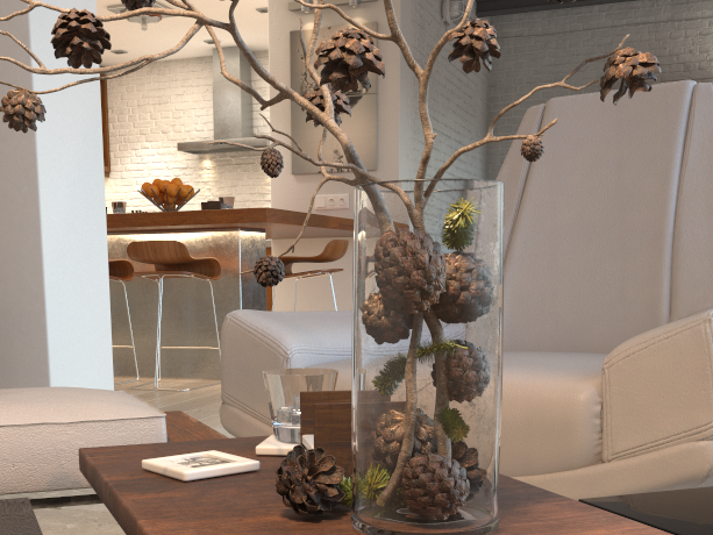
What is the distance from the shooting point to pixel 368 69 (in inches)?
31.4

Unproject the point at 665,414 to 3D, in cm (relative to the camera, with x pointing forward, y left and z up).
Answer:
(155, -46, -22)

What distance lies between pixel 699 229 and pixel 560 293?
317 millimetres

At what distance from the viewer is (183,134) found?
11.1 metres

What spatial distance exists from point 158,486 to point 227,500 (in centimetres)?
10

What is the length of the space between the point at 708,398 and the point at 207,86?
996 centimetres

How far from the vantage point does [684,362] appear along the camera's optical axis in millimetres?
1538

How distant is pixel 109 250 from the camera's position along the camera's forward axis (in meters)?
5.93

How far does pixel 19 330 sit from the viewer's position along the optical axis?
3677 mm

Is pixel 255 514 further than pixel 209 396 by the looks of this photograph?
No

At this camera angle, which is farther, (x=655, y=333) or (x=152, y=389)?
(x=152, y=389)

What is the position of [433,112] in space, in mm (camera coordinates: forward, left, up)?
(8543, -597, 1201)

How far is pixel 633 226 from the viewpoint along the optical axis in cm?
232

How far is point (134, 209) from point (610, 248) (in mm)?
9489

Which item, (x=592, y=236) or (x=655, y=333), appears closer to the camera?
(x=655, y=333)

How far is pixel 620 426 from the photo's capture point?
1590 millimetres

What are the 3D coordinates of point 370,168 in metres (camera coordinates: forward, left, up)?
(7.62, -0.09, 0.70)

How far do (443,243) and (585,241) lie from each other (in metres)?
1.67

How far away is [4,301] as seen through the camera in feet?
12.1

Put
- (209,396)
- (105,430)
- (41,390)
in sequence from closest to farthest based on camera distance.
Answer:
(105,430)
(41,390)
(209,396)

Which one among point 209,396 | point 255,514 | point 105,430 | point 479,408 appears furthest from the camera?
point 209,396

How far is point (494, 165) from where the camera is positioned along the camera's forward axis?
35.2 feet

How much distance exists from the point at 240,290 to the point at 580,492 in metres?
4.20
